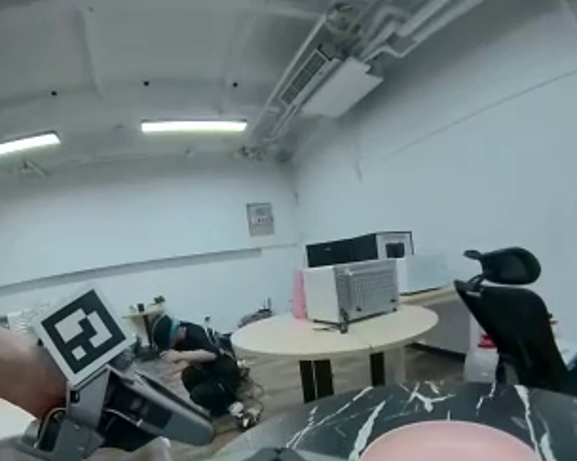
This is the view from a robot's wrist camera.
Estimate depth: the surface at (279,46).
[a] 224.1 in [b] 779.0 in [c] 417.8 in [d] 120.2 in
[d] 120.2 in
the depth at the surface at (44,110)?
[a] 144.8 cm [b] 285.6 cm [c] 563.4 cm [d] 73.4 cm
[b] 285.6 cm
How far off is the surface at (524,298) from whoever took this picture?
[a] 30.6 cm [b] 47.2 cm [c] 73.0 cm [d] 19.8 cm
[c] 73.0 cm
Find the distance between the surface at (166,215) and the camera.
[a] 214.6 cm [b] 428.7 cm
[b] 428.7 cm
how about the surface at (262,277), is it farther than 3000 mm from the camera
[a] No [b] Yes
[b] Yes
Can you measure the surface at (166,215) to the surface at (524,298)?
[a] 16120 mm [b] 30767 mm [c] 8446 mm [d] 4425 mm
[d] 4425 mm
